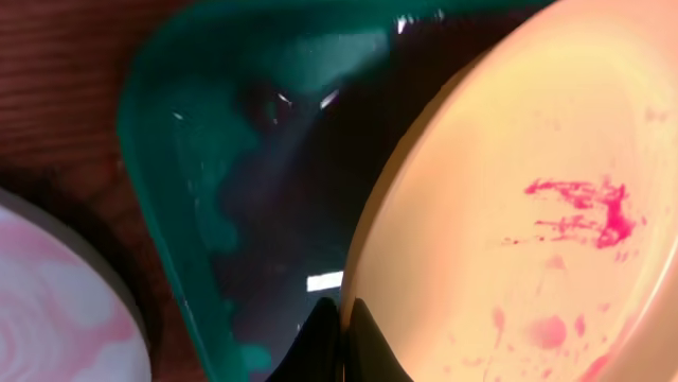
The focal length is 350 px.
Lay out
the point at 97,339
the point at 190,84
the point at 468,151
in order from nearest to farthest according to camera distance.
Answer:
the point at 468,151 → the point at 190,84 → the point at 97,339

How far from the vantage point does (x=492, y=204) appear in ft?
0.340

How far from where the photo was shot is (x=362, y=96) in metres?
0.135

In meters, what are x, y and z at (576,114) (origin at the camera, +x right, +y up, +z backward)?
(0.073, 0.024, -0.106)

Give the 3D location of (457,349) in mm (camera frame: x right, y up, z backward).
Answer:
(38, -51, -113)

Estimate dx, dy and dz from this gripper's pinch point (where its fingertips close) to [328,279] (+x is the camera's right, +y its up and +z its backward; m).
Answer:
(-0.005, -0.008, -0.070)

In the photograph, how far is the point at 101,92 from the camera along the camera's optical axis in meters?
0.125

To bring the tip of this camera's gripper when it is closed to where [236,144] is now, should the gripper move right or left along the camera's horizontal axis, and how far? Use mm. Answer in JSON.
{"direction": "left", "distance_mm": 40}

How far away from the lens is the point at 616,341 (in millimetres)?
141

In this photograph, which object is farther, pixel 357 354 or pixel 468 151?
pixel 468 151

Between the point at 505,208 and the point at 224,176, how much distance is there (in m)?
0.104

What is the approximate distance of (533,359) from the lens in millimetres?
128

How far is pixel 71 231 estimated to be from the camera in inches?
5.61

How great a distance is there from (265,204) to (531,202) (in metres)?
0.100

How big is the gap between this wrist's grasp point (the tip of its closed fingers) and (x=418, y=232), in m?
0.032

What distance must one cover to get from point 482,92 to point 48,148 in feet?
0.513

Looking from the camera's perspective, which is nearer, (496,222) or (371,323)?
(371,323)

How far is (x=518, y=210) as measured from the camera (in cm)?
10.8

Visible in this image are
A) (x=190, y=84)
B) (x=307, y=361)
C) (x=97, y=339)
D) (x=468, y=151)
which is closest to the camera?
(x=307, y=361)

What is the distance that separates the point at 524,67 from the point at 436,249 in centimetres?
5.7

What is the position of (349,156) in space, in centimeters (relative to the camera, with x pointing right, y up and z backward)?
(0.3, 1.5, -14.3)

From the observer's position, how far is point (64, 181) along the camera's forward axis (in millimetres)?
136

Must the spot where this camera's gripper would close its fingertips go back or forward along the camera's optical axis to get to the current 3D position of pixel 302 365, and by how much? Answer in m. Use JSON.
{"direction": "back", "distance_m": 0.036}

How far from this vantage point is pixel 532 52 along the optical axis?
95mm

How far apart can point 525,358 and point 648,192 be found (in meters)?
0.076

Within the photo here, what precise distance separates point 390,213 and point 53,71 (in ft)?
0.425
